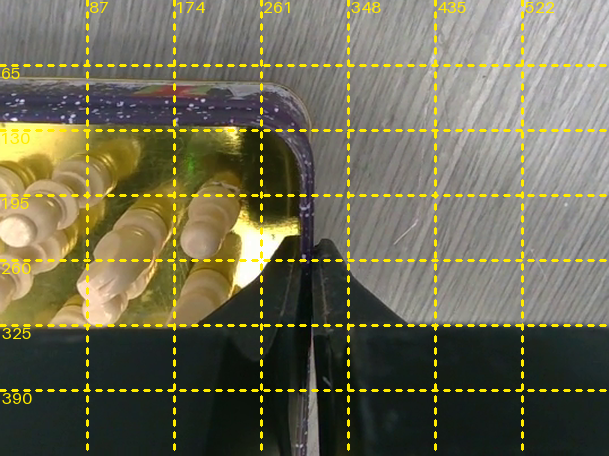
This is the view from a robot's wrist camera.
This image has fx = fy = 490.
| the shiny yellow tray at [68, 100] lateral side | left |
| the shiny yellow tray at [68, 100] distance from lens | 108 mm |
